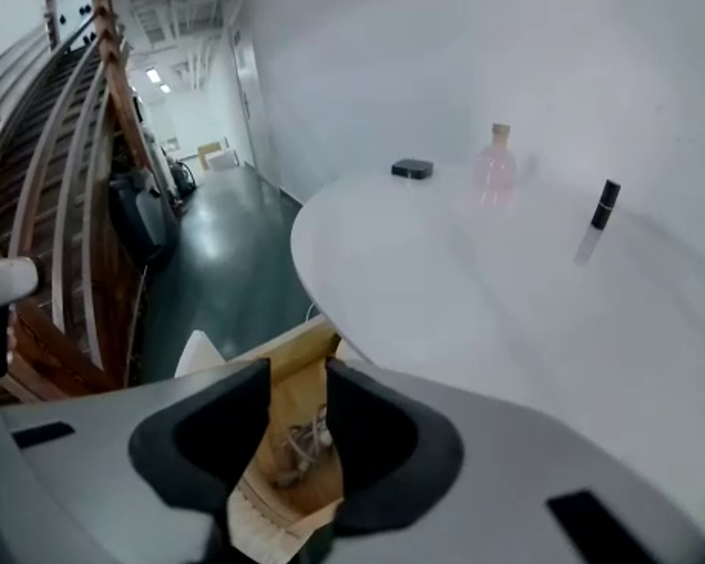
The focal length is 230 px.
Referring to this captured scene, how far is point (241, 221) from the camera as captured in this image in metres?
1.869

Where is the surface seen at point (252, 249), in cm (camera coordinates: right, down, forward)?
(-71.8, -22.9, 154.9)

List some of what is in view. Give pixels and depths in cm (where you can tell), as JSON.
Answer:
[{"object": "short black tube", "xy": [604, 204]}, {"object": "open light-wood drawer", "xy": [281, 351], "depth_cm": 32.0}, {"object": "hair dryer", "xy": [304, 440], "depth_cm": 27.5}, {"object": "white rounded counter", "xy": [469, 279], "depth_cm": 22.0}, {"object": "pale pink bottle", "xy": [495, 164], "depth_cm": 35.5}, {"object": "small dark box", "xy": [411, 169], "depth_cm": 40.1}]

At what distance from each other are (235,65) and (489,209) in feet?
10.891

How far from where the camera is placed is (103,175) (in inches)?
31.71

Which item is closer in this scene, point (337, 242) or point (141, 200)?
point (337, 242)

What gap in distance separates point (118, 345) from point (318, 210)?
3.651 feet

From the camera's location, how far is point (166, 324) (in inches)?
40.31

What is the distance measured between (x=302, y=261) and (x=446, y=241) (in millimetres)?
164

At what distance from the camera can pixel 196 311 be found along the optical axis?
3.629 feet

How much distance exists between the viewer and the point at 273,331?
3.424 feet

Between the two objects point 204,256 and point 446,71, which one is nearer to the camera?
point 446,71

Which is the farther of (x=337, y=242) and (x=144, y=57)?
(x=144, y=57)

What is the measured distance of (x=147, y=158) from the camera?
133.9 centimetres

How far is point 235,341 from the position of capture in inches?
39.12

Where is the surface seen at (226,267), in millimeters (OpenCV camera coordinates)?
(-833, -82, 1387)

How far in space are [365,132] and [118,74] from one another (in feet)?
7.012

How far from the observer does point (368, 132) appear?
887mm
